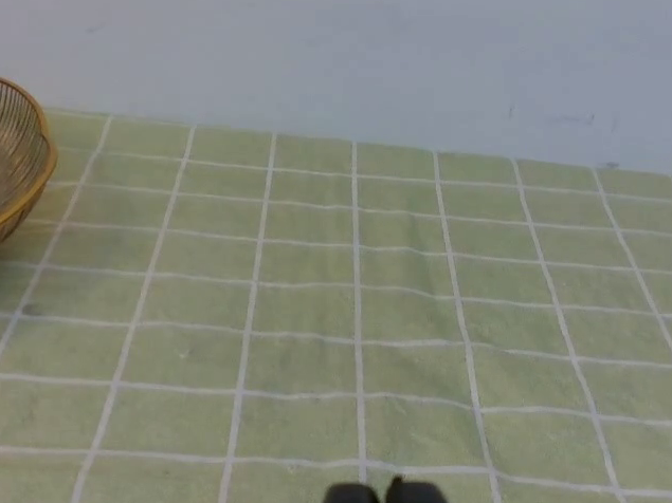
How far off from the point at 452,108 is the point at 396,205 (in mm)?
89

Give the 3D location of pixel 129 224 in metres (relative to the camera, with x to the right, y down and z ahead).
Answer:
(-0.106, -0.014, 0.496)

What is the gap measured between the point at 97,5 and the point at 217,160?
4.36 inches

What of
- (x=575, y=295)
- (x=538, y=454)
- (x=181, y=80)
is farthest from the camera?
(x=181, y=80)

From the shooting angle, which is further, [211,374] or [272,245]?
[272,245]

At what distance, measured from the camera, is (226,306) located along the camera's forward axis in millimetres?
441

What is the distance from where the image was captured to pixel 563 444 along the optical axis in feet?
1.26

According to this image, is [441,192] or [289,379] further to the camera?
[441,192]

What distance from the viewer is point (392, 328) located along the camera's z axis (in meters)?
0.44

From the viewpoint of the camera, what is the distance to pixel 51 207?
50.4cm

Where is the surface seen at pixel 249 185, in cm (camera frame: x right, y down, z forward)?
(-4.9, -3.7, 54.7)

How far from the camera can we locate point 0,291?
434mm

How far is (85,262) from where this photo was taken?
0.46 m

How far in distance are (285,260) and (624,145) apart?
0.25 metres

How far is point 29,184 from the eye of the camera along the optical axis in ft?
1.50

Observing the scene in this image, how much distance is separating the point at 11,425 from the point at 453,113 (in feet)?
1.12

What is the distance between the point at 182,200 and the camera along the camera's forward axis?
52.4 cm

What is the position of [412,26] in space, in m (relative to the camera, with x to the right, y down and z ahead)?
(0.044, -0.131, 0.567)

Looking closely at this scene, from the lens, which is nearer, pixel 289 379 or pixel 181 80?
pixel 289 379

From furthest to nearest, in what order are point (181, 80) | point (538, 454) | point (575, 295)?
1. point (181, 80)
2. point (575, 295)
3. point (538, 454)

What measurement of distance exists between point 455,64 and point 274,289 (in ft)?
0.67

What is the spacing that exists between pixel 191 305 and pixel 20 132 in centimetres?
13.5

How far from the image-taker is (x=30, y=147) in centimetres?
48.1
